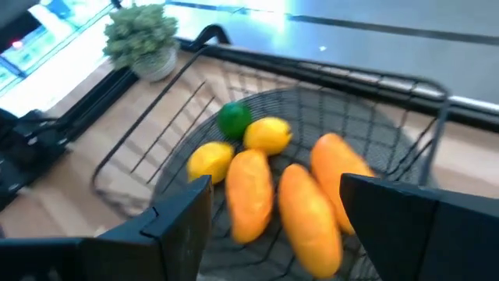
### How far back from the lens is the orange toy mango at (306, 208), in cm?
25 centimetres

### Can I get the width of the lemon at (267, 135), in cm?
6 centimetres

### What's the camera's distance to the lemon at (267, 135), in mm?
330 millimetres

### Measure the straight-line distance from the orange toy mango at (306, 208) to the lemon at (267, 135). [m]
0.11 metres

